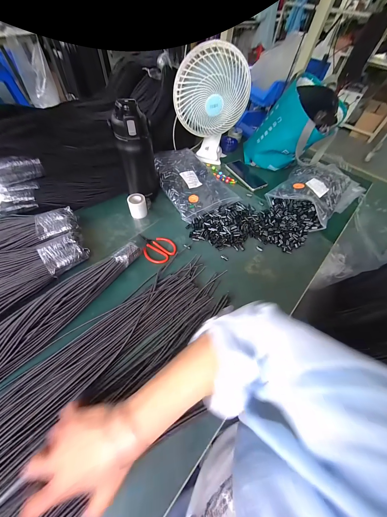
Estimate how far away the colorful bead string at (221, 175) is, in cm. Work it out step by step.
Edge pixels: (208, 163), (233, 185)
True span ≈ 11.8 cm
Span in pixels = √((233 - 208)² + (185 - 163)²) = 33 px
Focal length ≈ 190 px
Depth = focal length · true span / span in pixels = 190 · 11.8 / 33 = 67.9 cm
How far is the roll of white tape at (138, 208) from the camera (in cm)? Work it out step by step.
Edge pixels: (137, 193), (137, 219)
True span ≈ 7.5 cm
Span in pixels = 219 - 193 = 26 px
Depth = focal length · true span / span in pixels = 190 · 7.5 / 26 = 54.8 cm
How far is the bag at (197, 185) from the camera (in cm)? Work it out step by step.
Edge pixels: (155, 155), (240, 199)
True span ≈ 31.1 cm
Span in pixels = √((240 - 155)² + (199 - 155)²) = 96 px
Depth = focal length · true span / span in pixels = 190 · 31.1 / 96 = 61.6 cm
